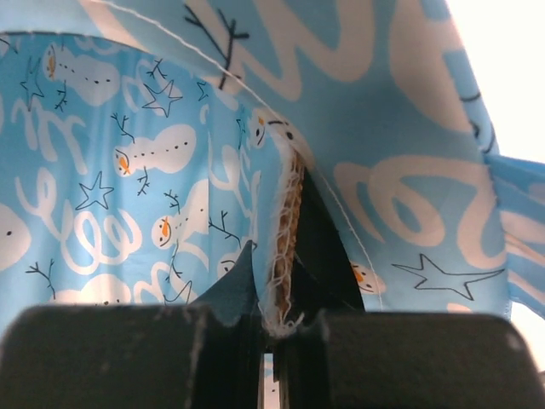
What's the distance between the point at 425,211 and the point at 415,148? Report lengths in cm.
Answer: 2.2 cm.
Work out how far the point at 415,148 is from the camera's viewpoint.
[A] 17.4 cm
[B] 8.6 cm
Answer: [B] 8.6 cm
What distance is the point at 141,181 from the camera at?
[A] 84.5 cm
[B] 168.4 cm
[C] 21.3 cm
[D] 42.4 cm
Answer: [C] 21.3 cm
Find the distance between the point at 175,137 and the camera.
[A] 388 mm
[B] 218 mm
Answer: [B] 218 mm
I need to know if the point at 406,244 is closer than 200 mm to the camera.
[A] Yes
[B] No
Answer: [A] Yes
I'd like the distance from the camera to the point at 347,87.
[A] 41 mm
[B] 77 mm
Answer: [B] 77 mm
